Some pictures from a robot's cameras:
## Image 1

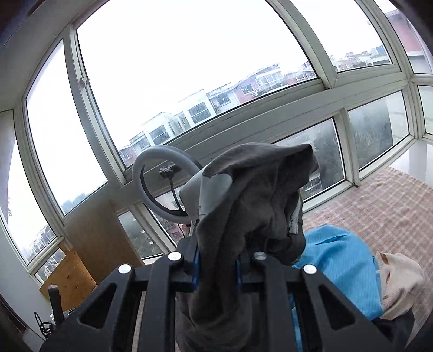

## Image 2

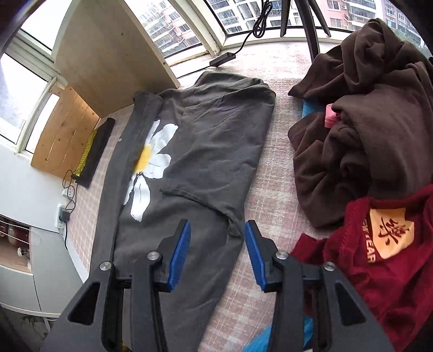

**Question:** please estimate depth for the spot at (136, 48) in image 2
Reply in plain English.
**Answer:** It's about 26.5 cm away.

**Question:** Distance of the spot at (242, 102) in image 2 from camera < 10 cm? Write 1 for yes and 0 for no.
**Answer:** 0

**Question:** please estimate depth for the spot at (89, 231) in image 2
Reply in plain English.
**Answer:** 37.6 cm, roughly.

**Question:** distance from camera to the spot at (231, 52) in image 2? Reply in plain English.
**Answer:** The spot at (231, 52) in image 2 sits about 27.2 cm away.

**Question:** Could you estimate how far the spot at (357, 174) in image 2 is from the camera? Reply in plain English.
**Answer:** The camera is 9.7 cm from the spot at (357, 174) in image 2.

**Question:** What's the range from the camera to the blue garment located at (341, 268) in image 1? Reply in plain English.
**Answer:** It's 19.4 cm away.

